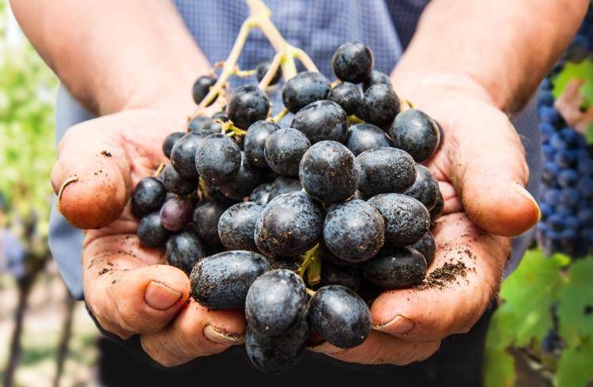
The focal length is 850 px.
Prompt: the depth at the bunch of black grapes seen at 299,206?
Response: 29.3 cm.

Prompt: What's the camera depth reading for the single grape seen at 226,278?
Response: 28.9 cm.

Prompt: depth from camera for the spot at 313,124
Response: 32.3 cm.

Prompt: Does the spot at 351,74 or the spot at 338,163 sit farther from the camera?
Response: The spot at 351,74.

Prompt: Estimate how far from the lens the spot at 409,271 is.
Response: 30.0 cm.

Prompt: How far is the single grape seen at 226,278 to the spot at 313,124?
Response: 7.2 cm.

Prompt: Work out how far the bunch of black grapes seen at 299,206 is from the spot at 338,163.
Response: 2.0 cm.

